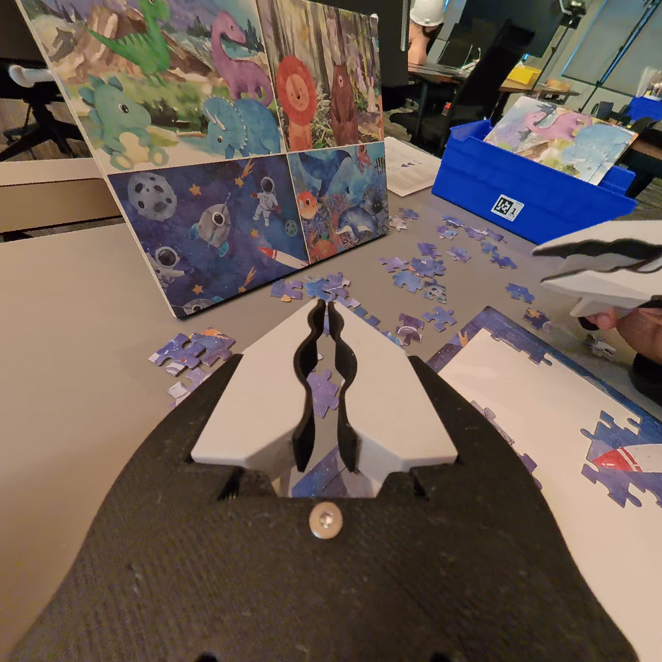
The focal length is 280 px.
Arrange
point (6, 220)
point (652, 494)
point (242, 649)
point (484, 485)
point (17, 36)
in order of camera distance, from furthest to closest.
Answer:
1. point (6, 220)
2. point (652, 494)
3. point (17, 36)
4. point (484, 485)
5. point (242, 649)

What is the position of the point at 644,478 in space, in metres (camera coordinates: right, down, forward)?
(0.254, 0.119, 0.225)

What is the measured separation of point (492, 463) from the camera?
0.209 ft

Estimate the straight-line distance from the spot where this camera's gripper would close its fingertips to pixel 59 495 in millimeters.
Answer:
183

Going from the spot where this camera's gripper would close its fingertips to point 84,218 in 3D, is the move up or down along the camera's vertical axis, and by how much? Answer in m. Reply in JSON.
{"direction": "up", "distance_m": 0.109}

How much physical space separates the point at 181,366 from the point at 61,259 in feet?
0.573

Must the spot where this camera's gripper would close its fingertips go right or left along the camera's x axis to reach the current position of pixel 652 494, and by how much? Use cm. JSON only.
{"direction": "right", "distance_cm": 25.0}

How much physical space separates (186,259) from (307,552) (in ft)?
0.778

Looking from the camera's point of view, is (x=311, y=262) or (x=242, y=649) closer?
(x=242, y=649)

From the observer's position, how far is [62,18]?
0.157m

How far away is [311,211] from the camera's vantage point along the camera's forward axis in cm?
30.3

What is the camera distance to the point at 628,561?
0.183 meters

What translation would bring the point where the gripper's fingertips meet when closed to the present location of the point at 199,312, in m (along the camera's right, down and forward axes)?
(-0.120, -0.002, 0.100)

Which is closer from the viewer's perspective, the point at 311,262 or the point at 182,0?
the point at 182,0

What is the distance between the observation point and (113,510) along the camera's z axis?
2.16 inches

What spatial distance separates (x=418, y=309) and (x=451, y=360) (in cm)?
7.0

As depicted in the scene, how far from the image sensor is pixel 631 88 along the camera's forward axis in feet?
13.883

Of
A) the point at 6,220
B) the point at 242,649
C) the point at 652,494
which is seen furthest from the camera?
the point at 6,220

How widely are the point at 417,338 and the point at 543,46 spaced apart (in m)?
6.216

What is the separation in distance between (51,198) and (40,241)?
0.276 ft

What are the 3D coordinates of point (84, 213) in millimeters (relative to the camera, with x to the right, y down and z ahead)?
(-276, -132, 310)

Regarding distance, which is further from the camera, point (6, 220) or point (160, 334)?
point (6, 220)

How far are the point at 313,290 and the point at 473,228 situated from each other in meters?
0.340

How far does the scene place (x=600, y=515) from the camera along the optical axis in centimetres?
19.9

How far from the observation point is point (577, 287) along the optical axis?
0.681ft

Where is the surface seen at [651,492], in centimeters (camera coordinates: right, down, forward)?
(25.1, 12.7, 21.8)

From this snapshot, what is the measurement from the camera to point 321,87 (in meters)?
0.275
